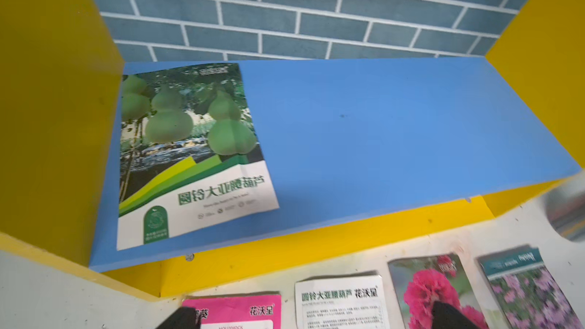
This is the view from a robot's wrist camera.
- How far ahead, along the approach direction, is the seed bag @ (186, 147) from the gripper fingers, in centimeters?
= 13.4
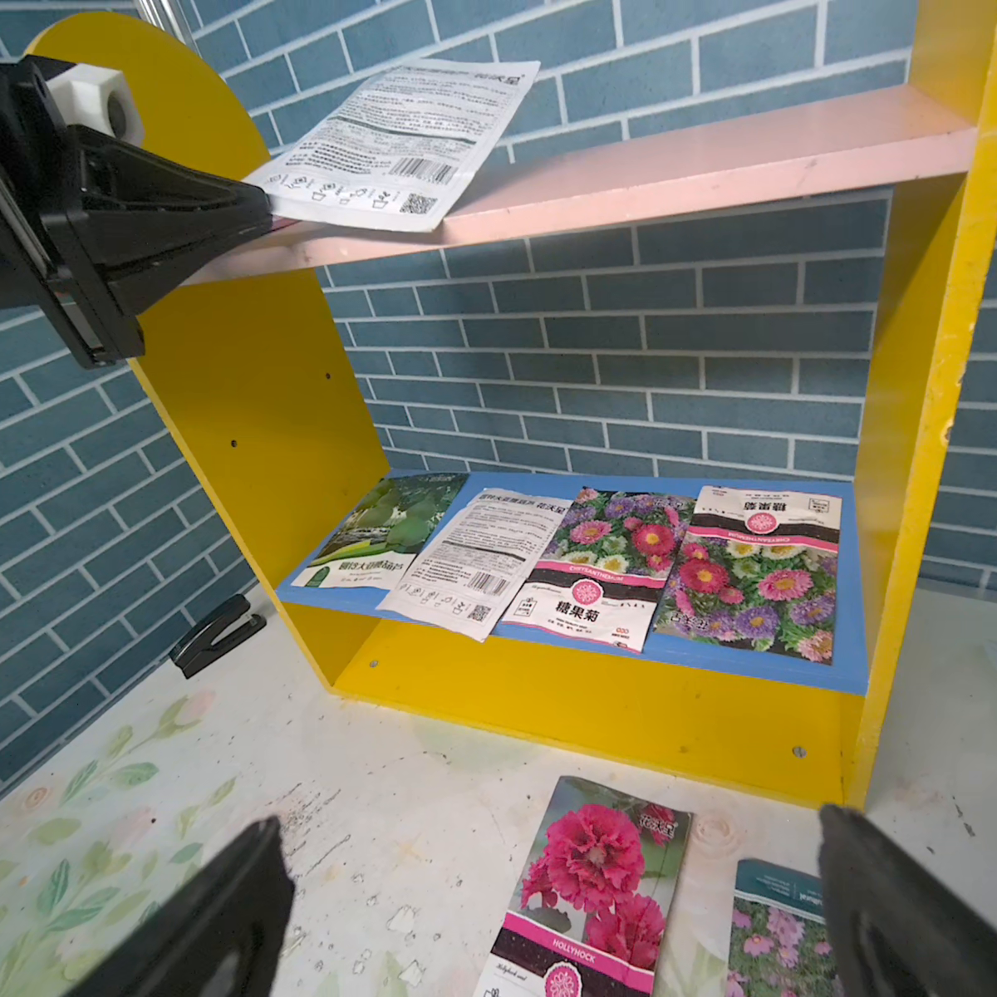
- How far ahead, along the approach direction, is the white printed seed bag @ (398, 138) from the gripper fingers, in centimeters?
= 29.7
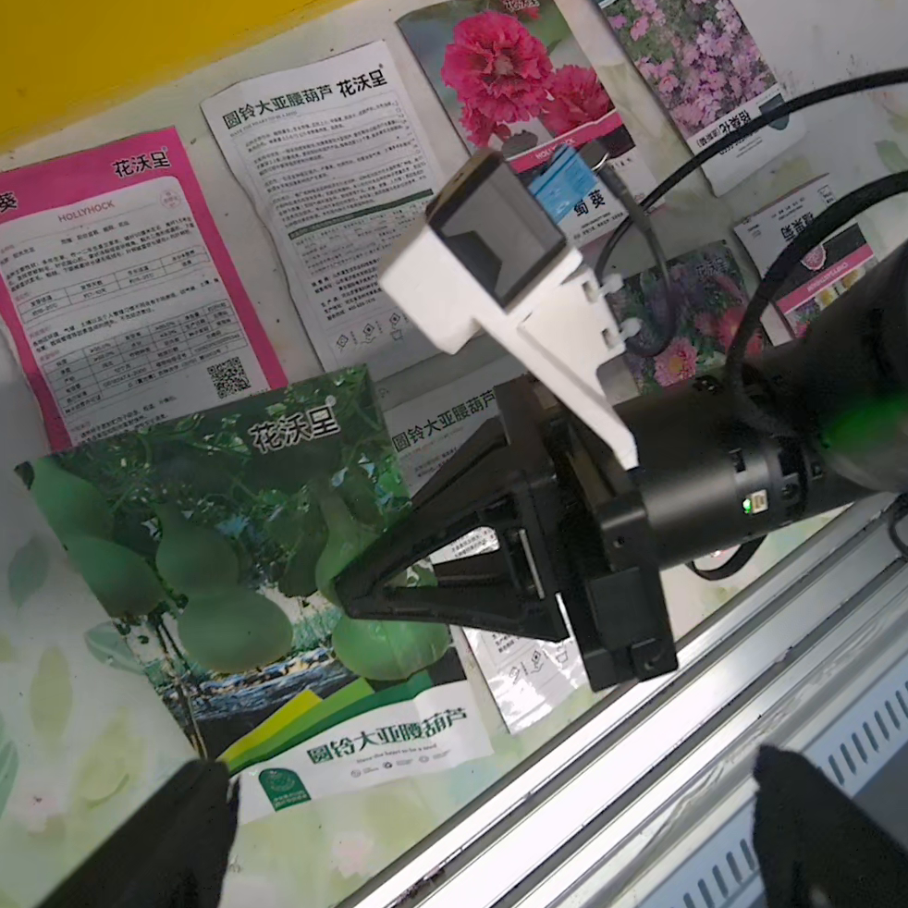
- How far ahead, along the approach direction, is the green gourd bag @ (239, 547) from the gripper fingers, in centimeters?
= 8.8
